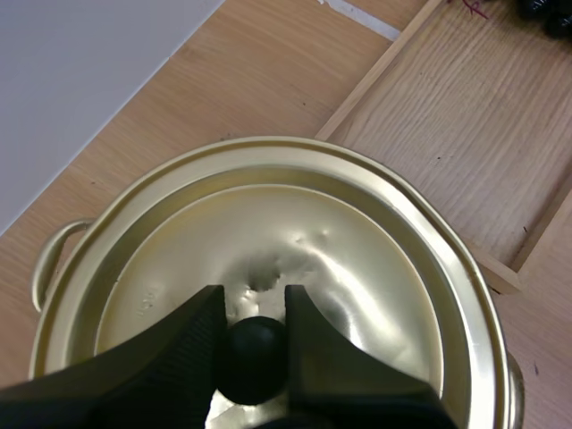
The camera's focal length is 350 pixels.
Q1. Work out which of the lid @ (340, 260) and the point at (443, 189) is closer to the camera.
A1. The lid @ (340, 260).

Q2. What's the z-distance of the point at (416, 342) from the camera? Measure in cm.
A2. Roughly 13.4 centimetres.

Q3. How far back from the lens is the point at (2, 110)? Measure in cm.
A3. Roughly 28.6 centimetres.

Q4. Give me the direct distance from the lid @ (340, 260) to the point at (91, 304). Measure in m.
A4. Roughly 0.100 metres.

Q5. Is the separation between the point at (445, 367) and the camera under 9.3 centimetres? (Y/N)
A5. N.

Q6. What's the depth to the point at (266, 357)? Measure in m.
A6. Roughly 0.113 metres.

